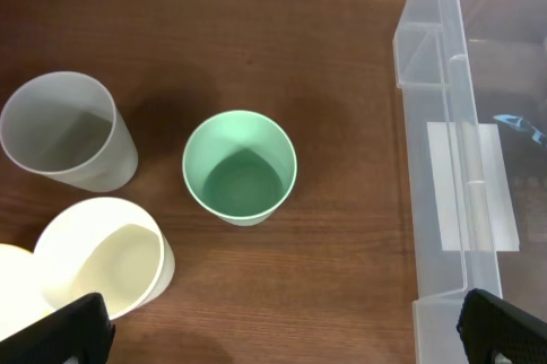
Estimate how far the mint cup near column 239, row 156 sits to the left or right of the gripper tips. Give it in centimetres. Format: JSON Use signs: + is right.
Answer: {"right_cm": -4.3}
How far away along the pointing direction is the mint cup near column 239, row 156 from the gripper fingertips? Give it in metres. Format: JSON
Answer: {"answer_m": 0.225}
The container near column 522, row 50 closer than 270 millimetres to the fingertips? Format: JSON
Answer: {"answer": false}
